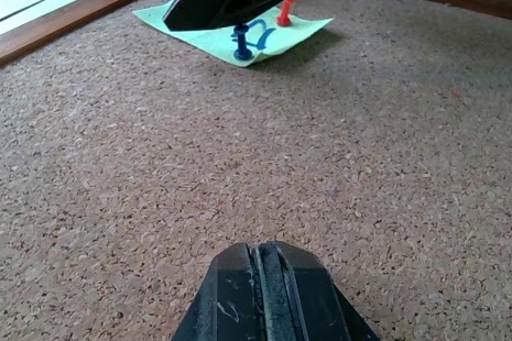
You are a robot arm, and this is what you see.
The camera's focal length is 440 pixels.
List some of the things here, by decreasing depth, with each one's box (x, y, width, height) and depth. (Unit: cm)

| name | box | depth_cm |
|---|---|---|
| yellow-green sticky note | [133, 1, 198, 66] | 19.1 |
| blue push pin | [233, 24, 20, 38] | 17.8 |

